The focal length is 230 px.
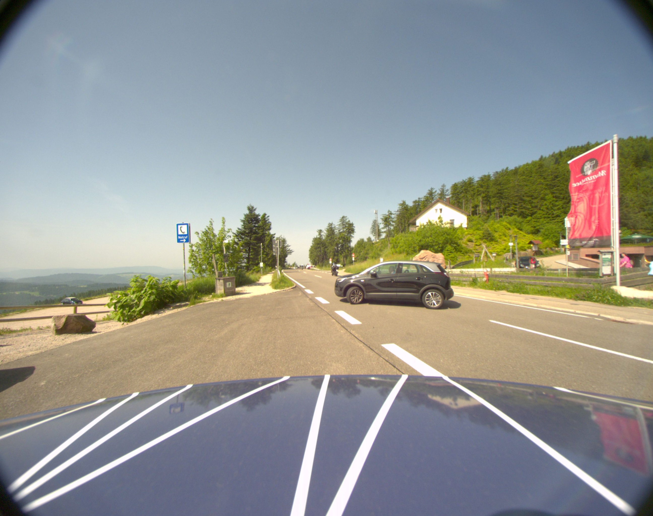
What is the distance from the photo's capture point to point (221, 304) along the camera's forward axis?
31.0 ft

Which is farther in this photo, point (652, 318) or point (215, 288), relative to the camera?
point (215, 288)

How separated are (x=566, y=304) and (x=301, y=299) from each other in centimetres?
1018

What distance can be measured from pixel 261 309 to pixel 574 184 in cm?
1402

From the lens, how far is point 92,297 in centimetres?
5378

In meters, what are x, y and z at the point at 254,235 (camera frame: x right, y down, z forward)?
(-11.68, -4.02, 36.62)

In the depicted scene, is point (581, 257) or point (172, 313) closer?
point (172, 313)

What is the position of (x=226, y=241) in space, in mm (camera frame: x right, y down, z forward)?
(-7123, -1355, 16114)

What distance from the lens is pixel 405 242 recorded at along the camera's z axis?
35.3 meters

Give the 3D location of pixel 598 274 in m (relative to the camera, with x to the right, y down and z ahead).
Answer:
(10.20, 0.53, 8.64)

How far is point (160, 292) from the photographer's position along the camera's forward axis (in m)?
8.75

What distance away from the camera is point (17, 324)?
8.67 metres

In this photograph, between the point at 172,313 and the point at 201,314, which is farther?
the point at 172,313

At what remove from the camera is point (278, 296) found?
11.0 meters

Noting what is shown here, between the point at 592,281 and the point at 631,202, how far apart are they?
101085mm

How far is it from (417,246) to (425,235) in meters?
2.67

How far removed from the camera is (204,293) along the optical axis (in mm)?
11983

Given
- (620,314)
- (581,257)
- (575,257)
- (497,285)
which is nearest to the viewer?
(620,314)

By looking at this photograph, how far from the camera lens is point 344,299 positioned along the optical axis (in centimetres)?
999

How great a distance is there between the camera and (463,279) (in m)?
14.3

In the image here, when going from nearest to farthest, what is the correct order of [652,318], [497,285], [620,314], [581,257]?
[652,318] < [620,314] < [497,285] < [581,257]

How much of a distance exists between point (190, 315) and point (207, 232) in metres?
8.99

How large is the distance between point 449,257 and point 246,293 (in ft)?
87.5
